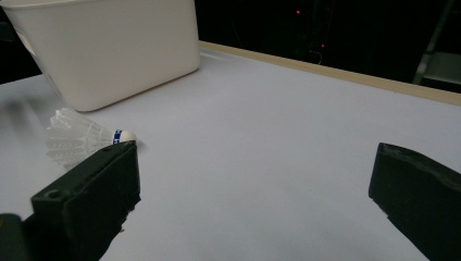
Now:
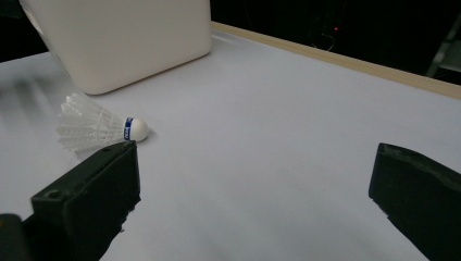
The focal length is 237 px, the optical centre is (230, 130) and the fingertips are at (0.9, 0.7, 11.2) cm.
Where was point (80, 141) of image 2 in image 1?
[69, 154]
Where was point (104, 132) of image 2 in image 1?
[94, 144]
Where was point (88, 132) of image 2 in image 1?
[77, 144]
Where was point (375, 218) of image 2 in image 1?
[372, 220]
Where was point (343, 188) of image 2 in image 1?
[337, 193]
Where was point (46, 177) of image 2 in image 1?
[35, 188]
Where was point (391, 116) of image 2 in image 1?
[379, 121]
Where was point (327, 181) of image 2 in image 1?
[321, 186]
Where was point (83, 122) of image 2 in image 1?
[72, 134]
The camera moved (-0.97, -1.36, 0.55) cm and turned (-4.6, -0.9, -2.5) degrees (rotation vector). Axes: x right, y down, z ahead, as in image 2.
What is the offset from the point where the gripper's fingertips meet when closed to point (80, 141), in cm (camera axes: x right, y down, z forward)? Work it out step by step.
In image 1: (69, 154)
Lens distortion: small
Without the rotation = (69, 154) rotated by (4.6, 0.9, 2.5) degrees = (74, 128)
Shift in y = 128 - 141 = -13 px
Pixels from centre = 128 - 130 = -2 px
Depth = (focal length × move down - pixels from centre × move ahead) / shift = (237 × (-1.36) - (-2) × 0.55) / (-13) = (-322.32 - (-1.1)) / (-13) = -321.22 / (-13) = 24.7 cm
Right of the camera = (x - centre x) × depth / focal length = (80 - 230) × 24.7 / 237 = -15.6 cm
Down from the camera = (y - centre y) × depth / focal length = (141 - 130) × 24.7 / 237 = 1.1 cm
Offset = (right, down, depth) - fingertips = (-15.6, 1.1, 24.7) - (0.9, 0.7, 11.2) = (-16.5, 0.4, 13.5) cm
Would the fingertips close on that exact spot? no
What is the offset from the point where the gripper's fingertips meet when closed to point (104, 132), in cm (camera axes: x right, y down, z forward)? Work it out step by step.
In image 1: (94, 144)
Lens distortion: small
Without the rotation = (94, 144) rotated by (4.6, 0.9, 2.5) degrees = (99, 119)
Shift in y = 119 - 132 = -13 px
Pixels from centre = 119 - 130 = -11 px
Depth = (focal length × move down - pixels from centre × move ahead) / shift = (237 × (-1.36) - (-11) × 0.55) / (-13) = (-322.32 - (-6.05)) / (-13) = -316.27 / (-13) = 24.3 cm
Right of the camera = (x - centre x) × depth / focal length = (104 - 230) × 24.3 / 237 = -12.9 cm
Down from the camera = (y - centre y) × depth / focal length = (132 - 130) × 24.3 / 237 = 0.2 cm
Offset = (right, down, depth) - fingertips = (-12.9, 0.2, 24.3) - (0.9, 0.7, 11.2) = (-13.8, -0.5, 13.1) cm
Would the fingertips close on that exact spot? no
